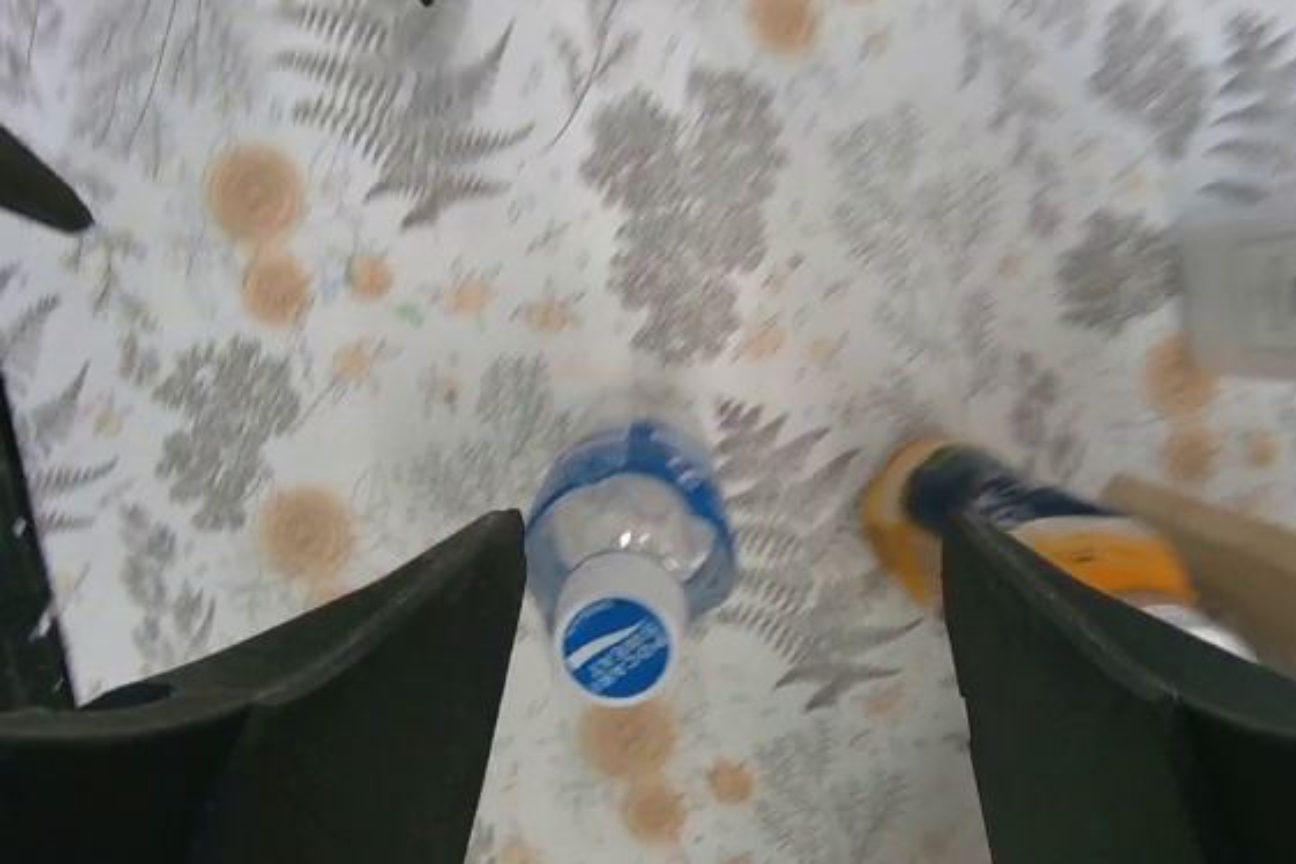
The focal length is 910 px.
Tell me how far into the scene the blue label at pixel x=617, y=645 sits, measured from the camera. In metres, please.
about 0.204m

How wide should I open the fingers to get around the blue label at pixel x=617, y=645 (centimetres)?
about 2.4cm

